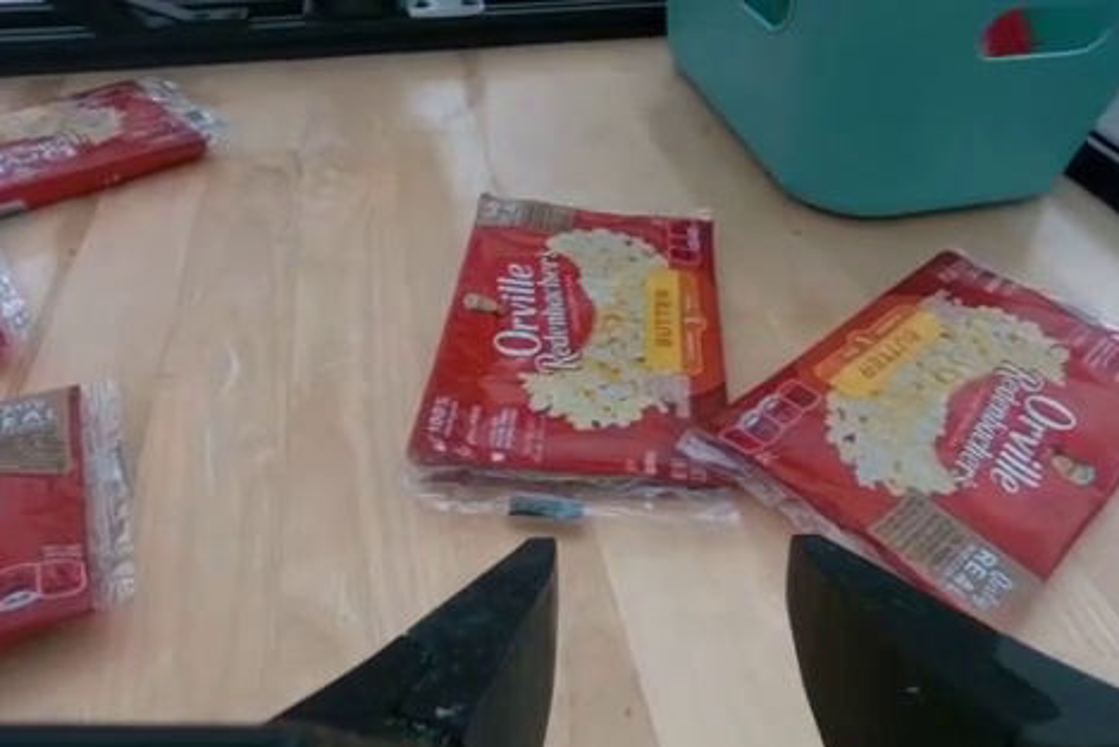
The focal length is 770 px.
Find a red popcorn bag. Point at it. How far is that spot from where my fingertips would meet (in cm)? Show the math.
Where the fingertips would meet: pixel (670, 564), depth: about 10.9 cm
Red popcorn bag: pixel (943, 437), depth: about 25.2 cm
Forward = object depth - fingertip depth = 25.2 - 10.9 = 14.3 cm
Right of the fingertips: about 10.4 cm
Down from the fingertips: about -1.7 cm
Straight-line distance = sqrt(forward^2 + right^2 + down^2) = sqrt(14.3^2 + 10.4^2 + (-1.7)^2) = 17.8 cm
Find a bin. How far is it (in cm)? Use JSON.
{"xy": [895, 122], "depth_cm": 32.7}
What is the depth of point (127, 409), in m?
0.27
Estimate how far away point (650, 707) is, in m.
0.20
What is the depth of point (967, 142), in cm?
34.0
